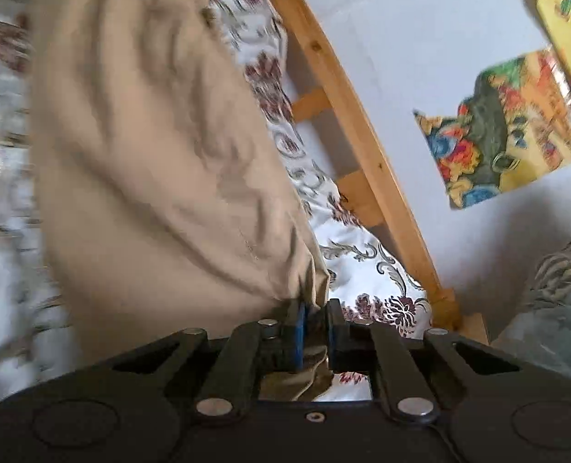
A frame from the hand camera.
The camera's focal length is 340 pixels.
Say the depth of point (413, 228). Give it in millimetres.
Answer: 660 millimetres.
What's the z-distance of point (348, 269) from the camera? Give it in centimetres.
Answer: 55.0 centimetres.
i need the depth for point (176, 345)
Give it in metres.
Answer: 0.084 metres.
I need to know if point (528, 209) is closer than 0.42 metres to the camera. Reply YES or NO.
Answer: NO.
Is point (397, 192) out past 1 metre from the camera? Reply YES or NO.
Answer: NO.
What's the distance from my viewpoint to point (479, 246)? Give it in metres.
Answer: 0.672 metres.
